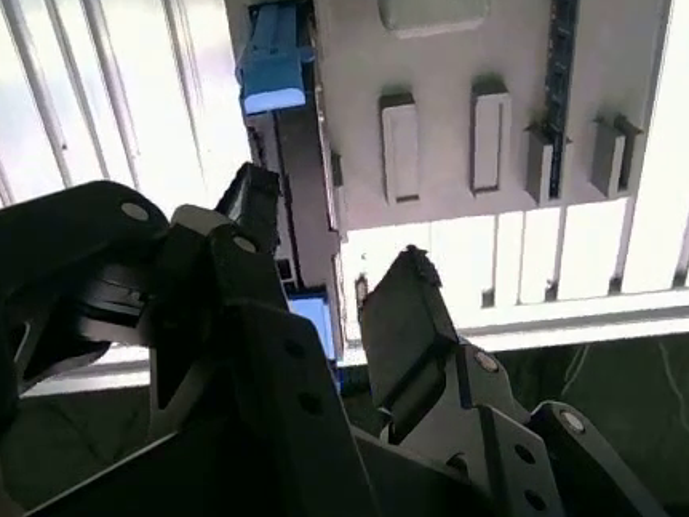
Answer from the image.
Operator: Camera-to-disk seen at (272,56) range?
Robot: 7.3 in
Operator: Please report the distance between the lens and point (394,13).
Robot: 7.1 in
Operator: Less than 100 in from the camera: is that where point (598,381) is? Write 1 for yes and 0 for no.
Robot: 1
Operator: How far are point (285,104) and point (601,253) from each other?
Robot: 11.4 in
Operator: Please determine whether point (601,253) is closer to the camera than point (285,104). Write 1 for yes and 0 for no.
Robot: 0
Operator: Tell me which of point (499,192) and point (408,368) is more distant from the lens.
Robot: Point (499,192)
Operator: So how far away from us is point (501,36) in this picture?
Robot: 12.6 in
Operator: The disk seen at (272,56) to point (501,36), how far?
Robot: 6.9 in
